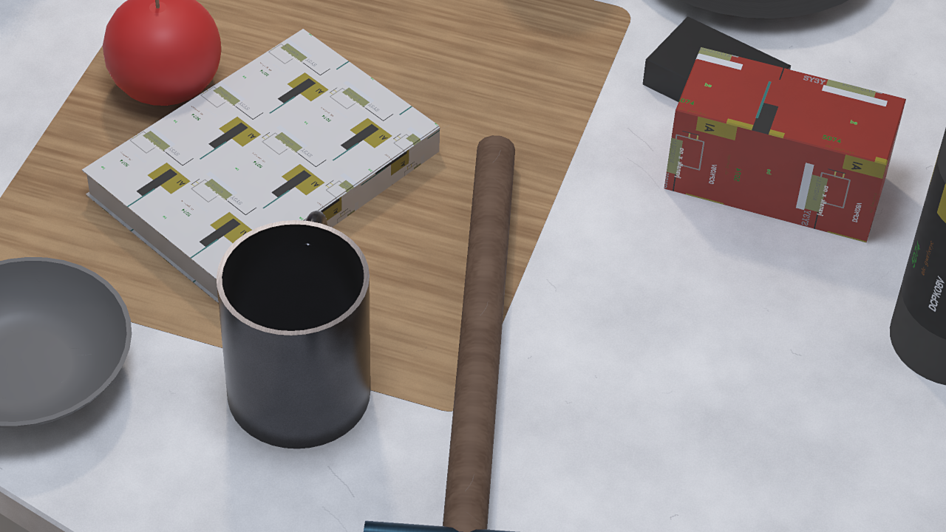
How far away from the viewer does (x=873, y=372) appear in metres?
1.26

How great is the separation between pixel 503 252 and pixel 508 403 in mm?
104

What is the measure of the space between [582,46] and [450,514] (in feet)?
1.38

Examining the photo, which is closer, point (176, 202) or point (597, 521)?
point (597, 521)

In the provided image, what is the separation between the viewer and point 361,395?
1.21 meters

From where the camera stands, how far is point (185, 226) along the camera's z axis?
4.245 feet

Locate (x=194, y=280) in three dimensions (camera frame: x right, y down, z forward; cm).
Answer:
(-17.3, 0.9, 129.5)

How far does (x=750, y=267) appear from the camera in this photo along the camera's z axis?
1318 mm

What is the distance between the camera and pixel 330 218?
4.336 ft

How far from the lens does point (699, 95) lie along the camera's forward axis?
1315 mm

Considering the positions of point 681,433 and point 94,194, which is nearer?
point 681,433

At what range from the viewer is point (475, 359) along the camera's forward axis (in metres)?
1.23

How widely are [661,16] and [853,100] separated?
0.20 m

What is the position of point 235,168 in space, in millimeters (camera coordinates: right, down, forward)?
(-151, -62, 1328)

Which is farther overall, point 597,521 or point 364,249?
point 364,249

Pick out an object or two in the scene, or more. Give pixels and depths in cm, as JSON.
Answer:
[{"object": "mug", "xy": [298, 366], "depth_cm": 115.6}]

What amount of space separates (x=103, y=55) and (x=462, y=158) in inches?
9.71

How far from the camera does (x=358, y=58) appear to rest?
143.4cm
